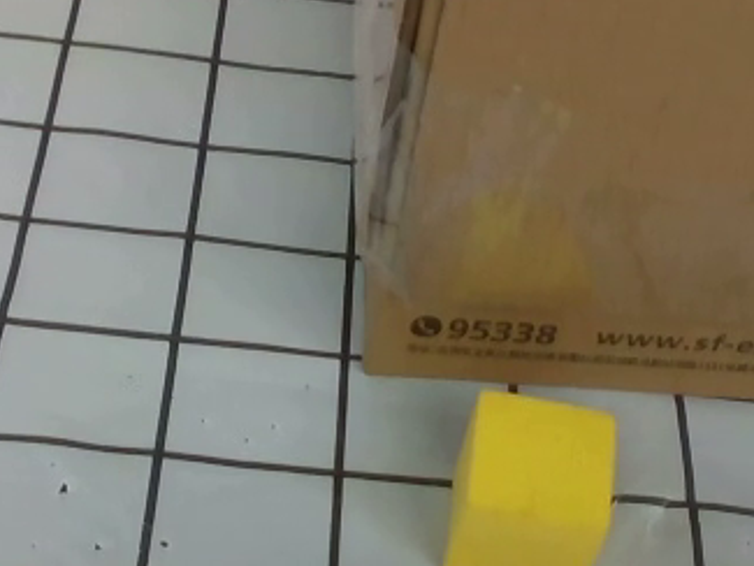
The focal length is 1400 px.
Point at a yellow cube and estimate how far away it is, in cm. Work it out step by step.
Location: (532, 488)
Edges: (456, 480), (612, 507)
Apparent size = √((612 − 456)² + (507 − 480)²) = 158 px
True size ≈ 3.8 cm
Distance from the camera = focal length × true size ÷ apparent size = 1400 × 3.8 ÷ 158 = 33.7 cm
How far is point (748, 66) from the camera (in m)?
0.298
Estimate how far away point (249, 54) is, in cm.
48.1
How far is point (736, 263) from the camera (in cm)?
35.4
